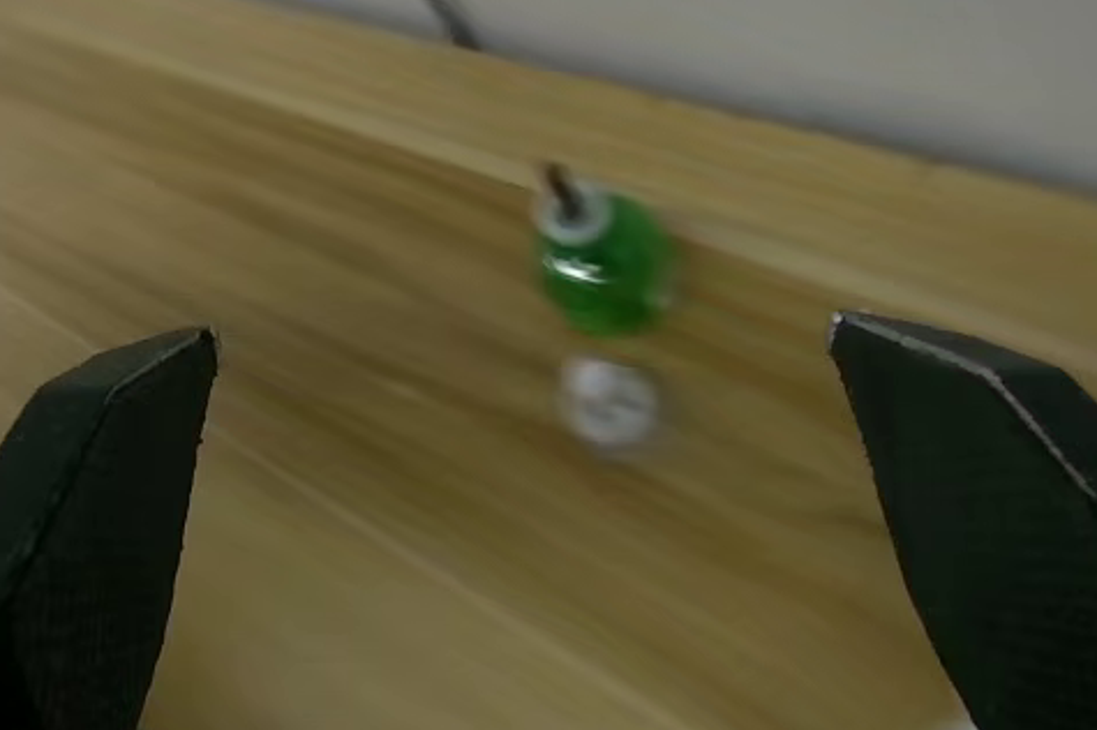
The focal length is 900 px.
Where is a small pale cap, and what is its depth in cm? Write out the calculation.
Position in the image: (606, 400)
Opposite edges: (563, 400), (662, 411)
Size in pixels = sqrt((662 - 563)^2 + (411 - 400)^2) = 100 px
Real size: about 3.2 cm
Distance from the camera = focal length * real size / size in pixels = 900 * 3.2 / 100 = 28.8 cm
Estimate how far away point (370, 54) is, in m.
0.42
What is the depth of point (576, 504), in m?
0.28
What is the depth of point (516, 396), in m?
0.31
